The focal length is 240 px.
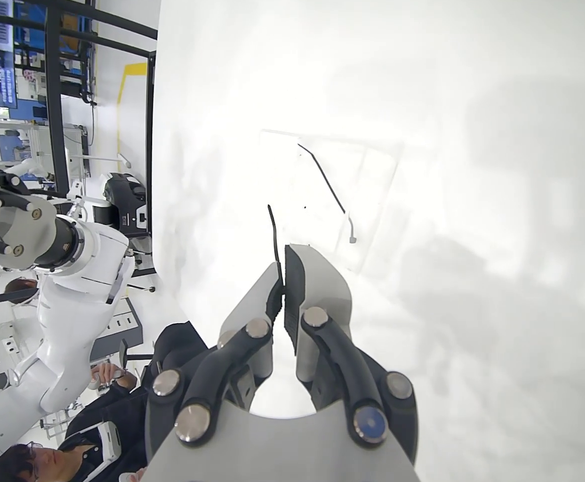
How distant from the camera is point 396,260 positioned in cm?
16.6

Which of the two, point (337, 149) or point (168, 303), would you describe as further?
point (168, 303)

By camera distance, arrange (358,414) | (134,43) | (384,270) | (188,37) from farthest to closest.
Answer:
(134,43) > (188,37) > (384,270) > (358,414)

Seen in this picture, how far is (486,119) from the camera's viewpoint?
0.405 ft

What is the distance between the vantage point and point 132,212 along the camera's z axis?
2.16 meters

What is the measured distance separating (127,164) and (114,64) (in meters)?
1.18

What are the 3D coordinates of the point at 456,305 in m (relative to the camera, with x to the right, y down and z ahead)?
(0.098, 0.040, 0.143)

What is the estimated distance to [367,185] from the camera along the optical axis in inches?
6.86

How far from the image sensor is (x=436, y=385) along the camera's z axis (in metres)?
0.15

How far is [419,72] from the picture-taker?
0.467ft

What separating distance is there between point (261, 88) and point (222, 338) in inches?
9.49

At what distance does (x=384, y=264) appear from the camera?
0.17 m

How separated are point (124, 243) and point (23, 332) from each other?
4789 millimetres

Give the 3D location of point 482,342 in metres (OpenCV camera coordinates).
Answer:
(0.109, 0.059, 0.135)

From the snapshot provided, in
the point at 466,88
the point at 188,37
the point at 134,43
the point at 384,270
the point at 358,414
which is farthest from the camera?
the point at 134,43

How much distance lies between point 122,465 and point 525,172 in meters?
1.40

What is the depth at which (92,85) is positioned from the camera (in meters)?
3.46

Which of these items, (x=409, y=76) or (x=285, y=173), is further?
(x=285, y=173)

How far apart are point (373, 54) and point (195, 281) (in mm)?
384

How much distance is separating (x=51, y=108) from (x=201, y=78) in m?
0.59

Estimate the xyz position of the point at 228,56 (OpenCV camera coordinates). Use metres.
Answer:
(-0.073, -0.206, 0.271)

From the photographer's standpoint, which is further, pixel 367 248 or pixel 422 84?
pixel 367 248

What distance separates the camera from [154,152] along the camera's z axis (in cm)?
47.5
